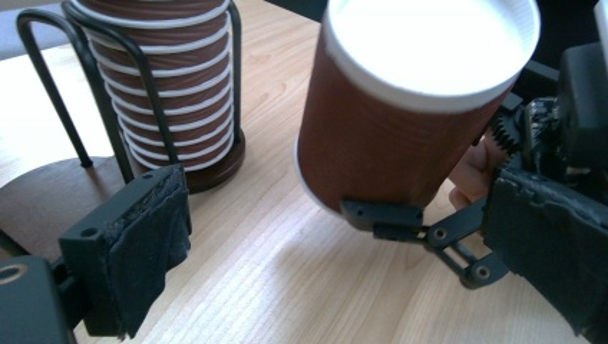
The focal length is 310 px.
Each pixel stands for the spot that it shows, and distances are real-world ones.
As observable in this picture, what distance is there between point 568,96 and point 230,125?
0.711 feet

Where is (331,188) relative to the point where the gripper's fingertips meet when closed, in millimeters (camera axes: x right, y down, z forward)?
(5, 6, 49)

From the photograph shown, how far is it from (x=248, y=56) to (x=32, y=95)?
246 millimetres

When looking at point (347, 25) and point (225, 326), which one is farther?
point (225, 326)

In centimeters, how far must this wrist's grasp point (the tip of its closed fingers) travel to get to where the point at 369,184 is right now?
3.9

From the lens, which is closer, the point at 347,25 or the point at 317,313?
the point at 347,25

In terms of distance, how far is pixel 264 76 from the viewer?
0.40 meters

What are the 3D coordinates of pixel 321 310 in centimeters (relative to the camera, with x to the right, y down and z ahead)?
(1.2, 9.0, 20.2)

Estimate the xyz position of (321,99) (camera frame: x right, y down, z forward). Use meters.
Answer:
(0.008, -0.031, 0.133)

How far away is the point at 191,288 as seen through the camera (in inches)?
7.91

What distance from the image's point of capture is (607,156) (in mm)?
110

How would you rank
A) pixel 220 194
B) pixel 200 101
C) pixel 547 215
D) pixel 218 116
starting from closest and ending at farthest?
pixel 547 215
pixel 200 101
pixel 218 116
pixel 220 194

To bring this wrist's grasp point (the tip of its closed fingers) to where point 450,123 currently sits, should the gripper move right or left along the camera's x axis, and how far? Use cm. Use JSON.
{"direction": "right", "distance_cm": 4.3}

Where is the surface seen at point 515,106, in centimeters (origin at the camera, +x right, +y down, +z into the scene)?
(10.6, -3.3, 15.4)

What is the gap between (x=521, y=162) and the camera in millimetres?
145

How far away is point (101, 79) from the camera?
15.9cm

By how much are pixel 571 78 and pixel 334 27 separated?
9.1 cm

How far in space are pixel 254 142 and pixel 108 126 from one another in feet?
0.48

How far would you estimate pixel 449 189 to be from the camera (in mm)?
294

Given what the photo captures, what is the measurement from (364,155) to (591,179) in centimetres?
9.0

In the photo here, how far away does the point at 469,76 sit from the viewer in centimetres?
10.6

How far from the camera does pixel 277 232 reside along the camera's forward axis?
239 millimetres

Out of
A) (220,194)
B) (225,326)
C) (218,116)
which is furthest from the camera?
(220,194)

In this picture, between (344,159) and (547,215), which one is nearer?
(547,215)

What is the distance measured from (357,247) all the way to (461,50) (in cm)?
16.5

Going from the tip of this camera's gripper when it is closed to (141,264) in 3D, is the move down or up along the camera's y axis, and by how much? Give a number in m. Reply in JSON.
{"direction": "down", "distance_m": 0.019}

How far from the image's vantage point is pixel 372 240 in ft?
0.80
